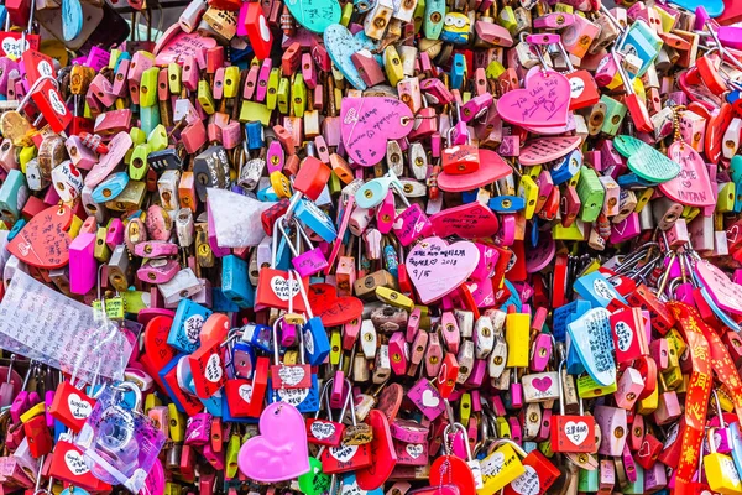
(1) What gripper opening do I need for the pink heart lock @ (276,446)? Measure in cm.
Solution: 7.6 cm
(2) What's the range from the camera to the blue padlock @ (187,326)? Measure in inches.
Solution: 49.3 in
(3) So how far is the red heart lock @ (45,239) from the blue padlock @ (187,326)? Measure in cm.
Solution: 18.3 cm
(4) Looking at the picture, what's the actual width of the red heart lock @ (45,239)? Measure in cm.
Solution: 7.2 cm
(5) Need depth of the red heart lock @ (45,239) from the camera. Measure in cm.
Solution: 130.5 cm
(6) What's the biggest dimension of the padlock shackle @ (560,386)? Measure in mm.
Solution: 57 mm
